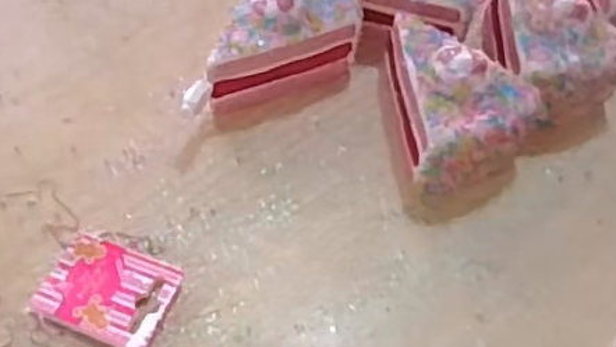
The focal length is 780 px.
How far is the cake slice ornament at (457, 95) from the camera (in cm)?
40.2
